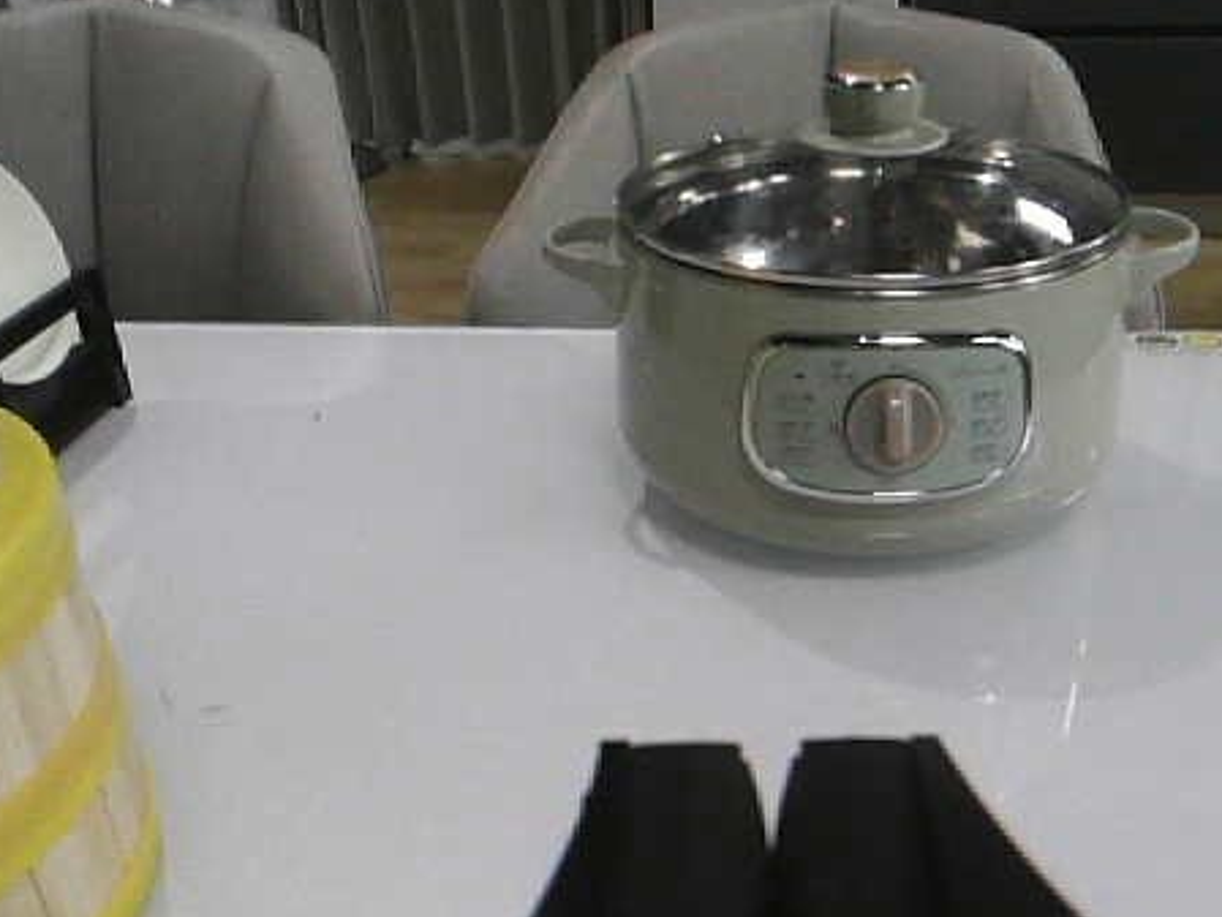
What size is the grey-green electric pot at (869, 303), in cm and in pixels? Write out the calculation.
True span ≈ 25.1 cm
Opposite edges: (618, 196), (1107, 448)
Apparent span = sqrt((1107 - 618)^2 + (448 - 196)^2) = 550 px
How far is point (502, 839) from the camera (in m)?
0.454
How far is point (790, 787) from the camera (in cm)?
10.8
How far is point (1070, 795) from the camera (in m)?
0.467
